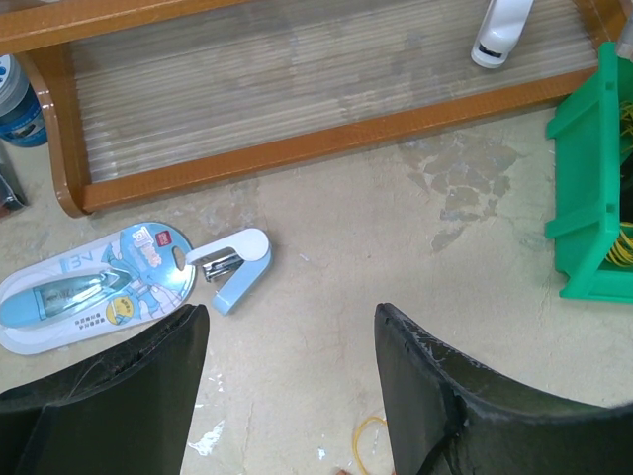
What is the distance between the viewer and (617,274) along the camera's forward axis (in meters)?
0.304

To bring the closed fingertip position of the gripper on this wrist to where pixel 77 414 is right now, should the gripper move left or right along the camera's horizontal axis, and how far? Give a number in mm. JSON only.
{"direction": "left", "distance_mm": 27}

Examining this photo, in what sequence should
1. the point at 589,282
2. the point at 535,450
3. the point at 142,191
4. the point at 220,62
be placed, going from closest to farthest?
the point at 535,450 < the point at 589,282 < the point at 142,191 < the point at 220,62

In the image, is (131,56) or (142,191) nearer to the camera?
(142,191)

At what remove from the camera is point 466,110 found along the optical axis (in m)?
0.353

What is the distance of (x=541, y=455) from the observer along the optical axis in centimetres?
4.9

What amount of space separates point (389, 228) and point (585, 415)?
1.043ft

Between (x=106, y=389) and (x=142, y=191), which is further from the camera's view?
(x=142, y=191)

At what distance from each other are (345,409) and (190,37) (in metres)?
0.352

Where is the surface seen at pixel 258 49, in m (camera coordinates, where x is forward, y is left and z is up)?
(0.389, 0.053, 0.172)

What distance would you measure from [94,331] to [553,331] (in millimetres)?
367

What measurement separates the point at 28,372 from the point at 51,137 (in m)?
0.186

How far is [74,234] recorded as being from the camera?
0.352 meters

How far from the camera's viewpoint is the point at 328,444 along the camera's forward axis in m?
0.321

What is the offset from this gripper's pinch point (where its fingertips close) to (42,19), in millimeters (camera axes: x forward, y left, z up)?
(65, 130, 137)

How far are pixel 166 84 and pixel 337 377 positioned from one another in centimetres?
29.4

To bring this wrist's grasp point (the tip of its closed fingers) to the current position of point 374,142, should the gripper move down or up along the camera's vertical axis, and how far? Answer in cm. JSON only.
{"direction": "up", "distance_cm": 10.4}

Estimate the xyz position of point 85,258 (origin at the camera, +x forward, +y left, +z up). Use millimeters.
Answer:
(344, 190, -17)

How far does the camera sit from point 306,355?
335mm

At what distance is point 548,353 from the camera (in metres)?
0.337

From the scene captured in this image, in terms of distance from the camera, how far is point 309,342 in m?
0.337

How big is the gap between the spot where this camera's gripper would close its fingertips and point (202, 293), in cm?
21.3

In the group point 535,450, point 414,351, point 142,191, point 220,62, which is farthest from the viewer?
point 220,62

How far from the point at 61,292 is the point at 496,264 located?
13.75 inches

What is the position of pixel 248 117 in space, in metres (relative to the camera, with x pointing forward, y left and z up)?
(0.375, 0.060, 0.106)

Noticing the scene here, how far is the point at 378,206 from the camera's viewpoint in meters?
0.360

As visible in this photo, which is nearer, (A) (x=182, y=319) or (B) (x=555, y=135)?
(A) (x=182, y=319)
